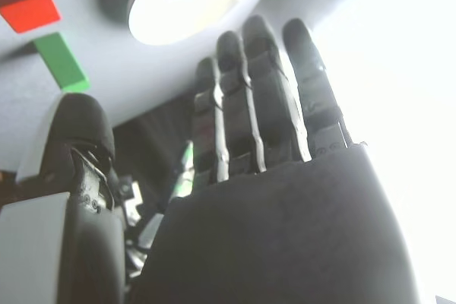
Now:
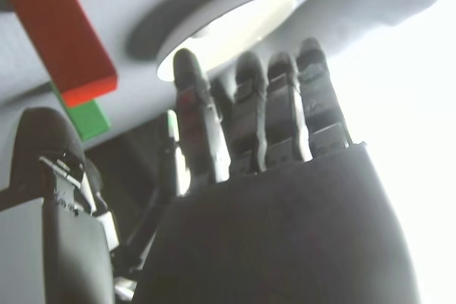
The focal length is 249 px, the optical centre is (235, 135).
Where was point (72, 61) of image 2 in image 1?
out of view
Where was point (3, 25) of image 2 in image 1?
out of view
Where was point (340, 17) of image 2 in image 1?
out of view
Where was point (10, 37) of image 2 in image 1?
out of view
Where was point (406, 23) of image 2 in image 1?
out of view
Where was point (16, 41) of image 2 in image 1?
out of view
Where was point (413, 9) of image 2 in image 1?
out of view
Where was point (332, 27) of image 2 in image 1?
out of view
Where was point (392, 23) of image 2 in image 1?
out of view
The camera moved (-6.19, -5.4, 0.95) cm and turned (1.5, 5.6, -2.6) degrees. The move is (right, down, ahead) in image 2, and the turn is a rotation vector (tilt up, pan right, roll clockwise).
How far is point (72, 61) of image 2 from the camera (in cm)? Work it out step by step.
In image 1: out of view, so can't triangulate
Depth ≈ 11.9 cm
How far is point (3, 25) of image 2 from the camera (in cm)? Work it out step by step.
In image 1: out of view, so can't triangulate
Depth ≈ 14.0 cm
